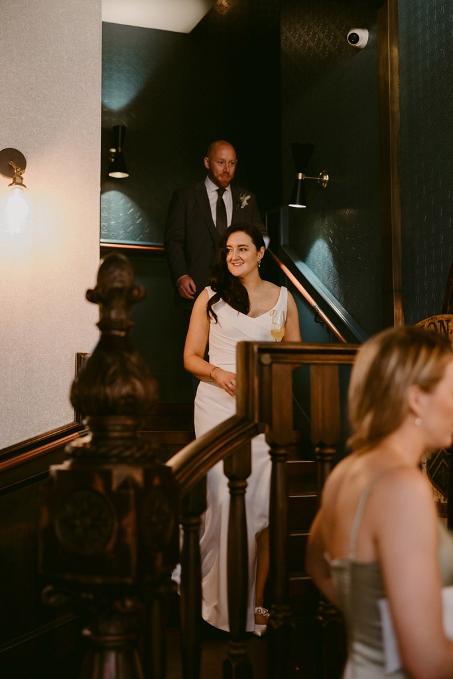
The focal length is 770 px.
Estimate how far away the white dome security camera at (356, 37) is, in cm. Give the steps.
Opposite edges: (346, 38), (369, 38)
True span ≈ 15.4 cm
Span in pixels = 369 - 346 = 23 px
Distance = focal length · true span / span in pixels = 770 · 15.4 / 23 = 515.6 cm
